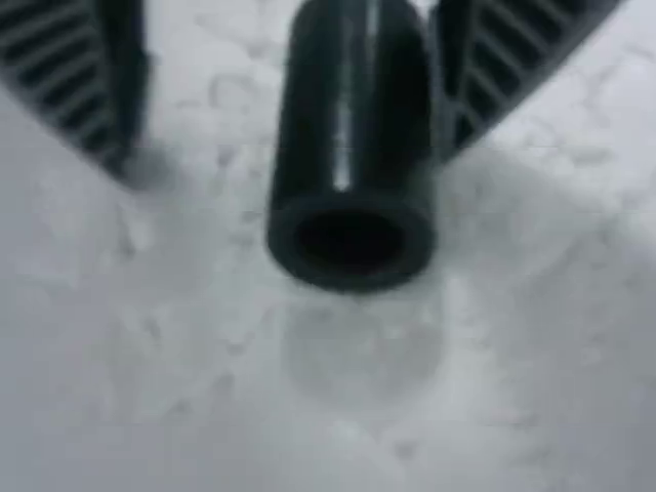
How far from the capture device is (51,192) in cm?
10.8

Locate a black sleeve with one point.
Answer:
(349, 154)

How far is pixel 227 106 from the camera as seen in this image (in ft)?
0.34

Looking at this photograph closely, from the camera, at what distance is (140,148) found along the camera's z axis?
0.345 ft

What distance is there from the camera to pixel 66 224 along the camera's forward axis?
11.2 cm

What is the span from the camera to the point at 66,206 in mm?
110

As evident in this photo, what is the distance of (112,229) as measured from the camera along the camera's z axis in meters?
0.11
